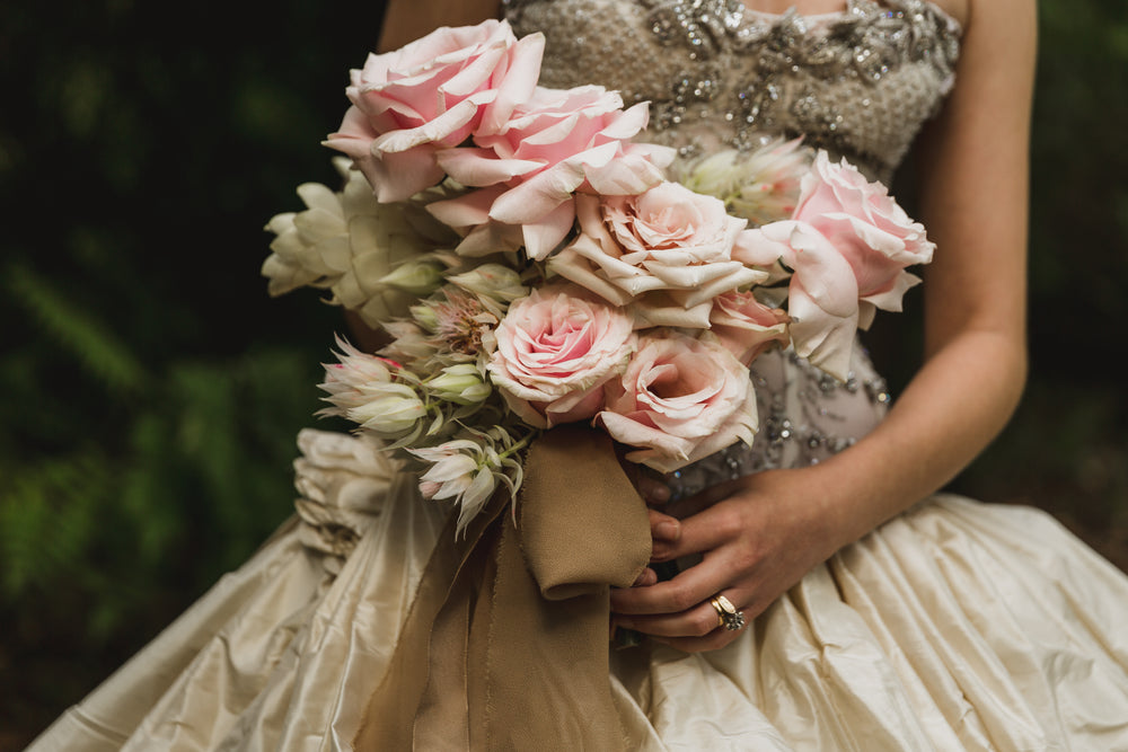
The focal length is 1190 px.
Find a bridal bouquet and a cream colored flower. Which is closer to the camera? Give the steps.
Bridal bouquet: at (570, 264), depth ≈ 63.2 cm
Cream colored flower: at (358, 248), depth ≈ 72.3 cm
Compare the depths: 63.2 < 72.3
Closer: bridal bouquet
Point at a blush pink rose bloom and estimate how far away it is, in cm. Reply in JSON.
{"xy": [552, 165], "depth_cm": 62.7}
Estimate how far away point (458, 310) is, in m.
0.656
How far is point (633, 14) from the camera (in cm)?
81.8
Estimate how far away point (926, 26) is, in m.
0.873
